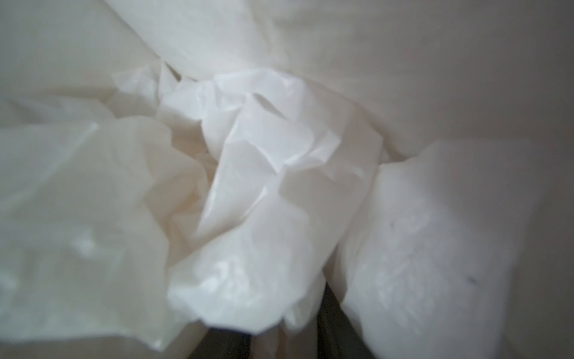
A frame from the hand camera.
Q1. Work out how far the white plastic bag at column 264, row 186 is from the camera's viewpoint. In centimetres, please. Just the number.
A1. 6.2

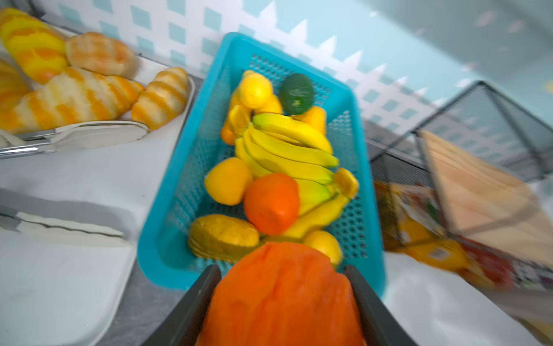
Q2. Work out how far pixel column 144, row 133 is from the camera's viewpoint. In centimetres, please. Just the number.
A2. 28.3

